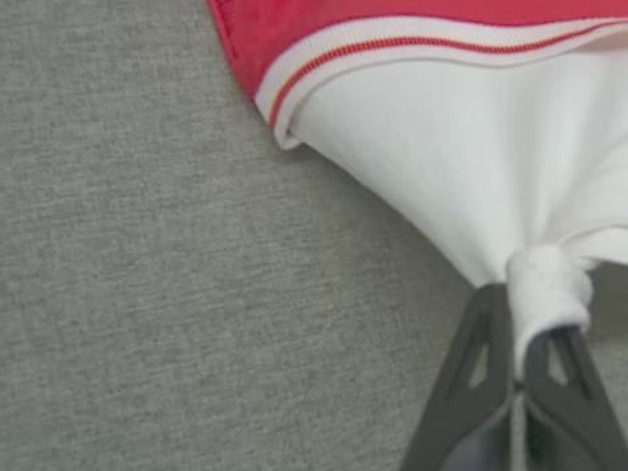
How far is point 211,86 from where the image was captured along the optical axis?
0.608ft

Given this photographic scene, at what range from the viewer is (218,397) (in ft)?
0.506

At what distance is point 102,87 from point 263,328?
2.95 inches

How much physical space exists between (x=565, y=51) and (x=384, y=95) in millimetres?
48

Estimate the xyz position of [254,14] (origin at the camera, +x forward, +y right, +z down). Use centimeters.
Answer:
(18.8, -1.5, -6.0)

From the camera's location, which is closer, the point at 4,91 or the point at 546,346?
the point at 546,346

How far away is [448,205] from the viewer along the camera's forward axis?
134 millimetres

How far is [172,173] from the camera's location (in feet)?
0.574

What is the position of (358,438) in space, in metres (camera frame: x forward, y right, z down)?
(0.151, 0.010, 0.046)

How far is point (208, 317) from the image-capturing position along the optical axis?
0.528 feet

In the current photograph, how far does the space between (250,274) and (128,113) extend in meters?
0.053

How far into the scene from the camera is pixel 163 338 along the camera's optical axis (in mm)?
159

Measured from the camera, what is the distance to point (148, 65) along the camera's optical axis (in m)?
0.188

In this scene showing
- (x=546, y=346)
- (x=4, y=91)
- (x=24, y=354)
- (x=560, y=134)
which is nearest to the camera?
(x=546, y=346)

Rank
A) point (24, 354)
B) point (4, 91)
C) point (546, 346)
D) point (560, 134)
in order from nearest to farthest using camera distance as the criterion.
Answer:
point (546, 346)
point (560, 134)
point (24, 354)
point (4, 91)

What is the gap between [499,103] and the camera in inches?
5.80

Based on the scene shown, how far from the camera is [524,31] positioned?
0.165 meters

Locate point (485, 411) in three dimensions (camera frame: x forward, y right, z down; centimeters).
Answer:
(7.5, 2.0, 2.1)

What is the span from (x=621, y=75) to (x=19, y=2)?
6.18 inches

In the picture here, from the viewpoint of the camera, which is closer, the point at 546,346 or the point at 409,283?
the point at 546,346

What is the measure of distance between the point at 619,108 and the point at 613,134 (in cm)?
1.1

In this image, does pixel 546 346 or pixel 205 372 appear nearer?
pixel 546 346

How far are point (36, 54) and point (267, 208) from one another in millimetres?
71
